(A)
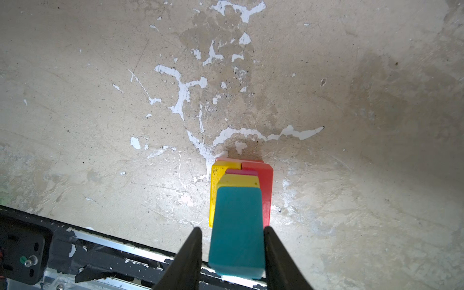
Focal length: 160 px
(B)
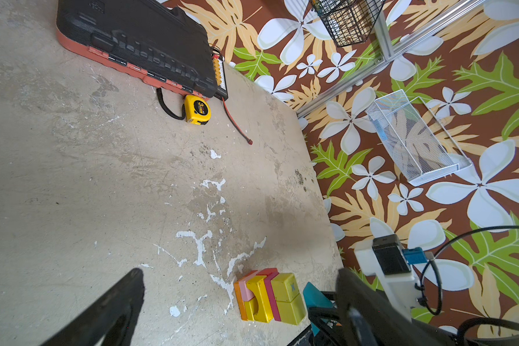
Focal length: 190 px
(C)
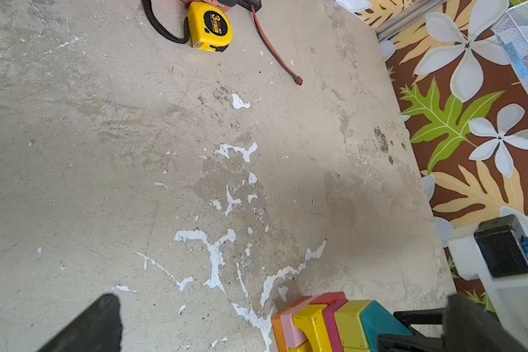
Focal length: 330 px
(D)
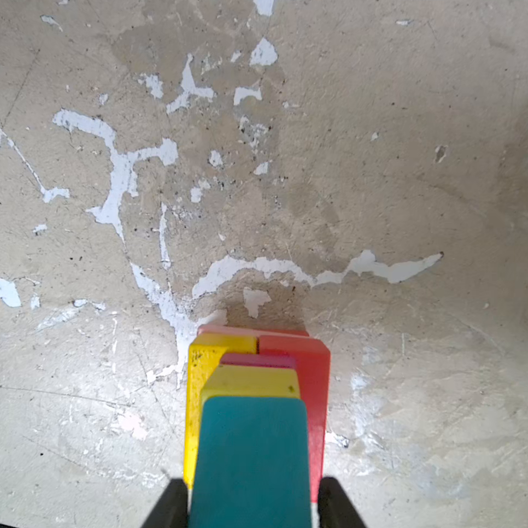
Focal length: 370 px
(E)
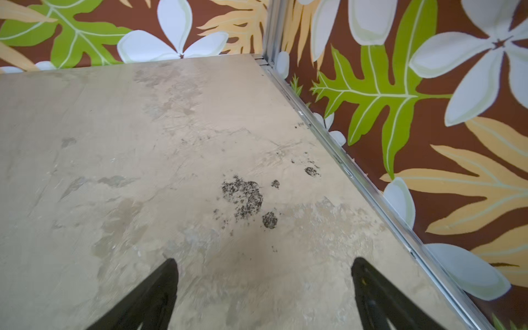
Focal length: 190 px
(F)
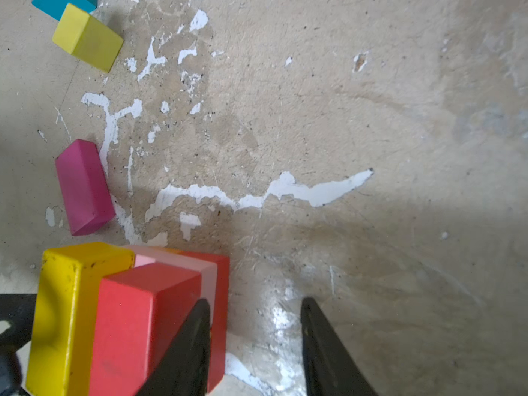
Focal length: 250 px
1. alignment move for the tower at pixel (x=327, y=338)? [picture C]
Right by 46 mm and down by 226 mm
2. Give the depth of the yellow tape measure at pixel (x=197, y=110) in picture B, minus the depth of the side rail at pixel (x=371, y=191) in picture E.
102 mm
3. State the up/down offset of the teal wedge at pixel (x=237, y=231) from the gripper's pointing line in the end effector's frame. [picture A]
Up by 7 mm
